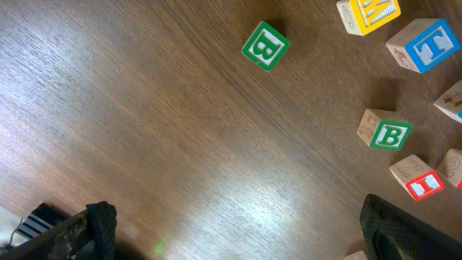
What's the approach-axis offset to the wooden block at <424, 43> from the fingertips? 0.12 m
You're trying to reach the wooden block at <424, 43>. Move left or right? right
